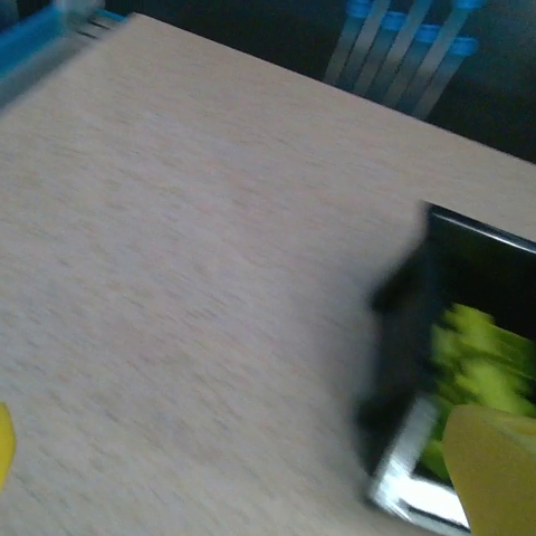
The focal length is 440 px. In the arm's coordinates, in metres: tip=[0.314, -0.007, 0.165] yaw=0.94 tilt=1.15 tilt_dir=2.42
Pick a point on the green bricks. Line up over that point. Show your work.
Green bricks: pixel (484, 346)
Going straight down, the gripper lands at: (162, 529)
Gap right in the image: about 0.192 m
Gap up in the image: about 0.105 m
Image right, in the arm's axes = (cos(yaw), sin(yaw)) = (cos(0.94), sin(0.94)) = (0.590, 0.808)
Image up, in the arm's axes = (-sin(yaw), cos(yaw)) = (-0.808, 0.590)
Move = gap right * image right + gap up * image up = 0.192 * (0.590, 0.808) + 0.105 * (-0.808, 0.590) = (0.028, 0.217) m
New position = tip + move = (0.314, -0.007) + (0.028, 0.217) = (0.342, 0.210) m
Length of the move = sqrt(0.028^2 + 0.217^2) = 0.219 m
Already lined up (within 0.02 m)? 0.219 >= 0.02, so no
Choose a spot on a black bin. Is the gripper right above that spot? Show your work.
Black bin: pixel (400, 335)
Going straight down, the gripper lands at: (162, 529)
Gap right in the image: about 0.130 m
Gap up in the image: about 0.101 m
Image right, in the arm's axes = (cos(yaw), sin(yaw)) = (cos(0.94), sin(0.94)) = (0.590, 0.808)
Image up, in the arm's axes = (-sin(yaw), cos(yaw)) = (-0.808, 0.590)
Move = gap right * image right + gap up * image up = 0.130 * (0.590, 0.808) + 0.101 * (-0.808, 0.590) = (-0.005, 0.165) m
New position = tip + move = (0.314, -0.007) + (-0.005, 0.165) = (0.309, 0.158) m
Length of the move = sqrt((-0.005)^2 + 0.165^2) = 0.165 m
Lined up (within 0.02 m)? 0.165 >= 0.02, so no
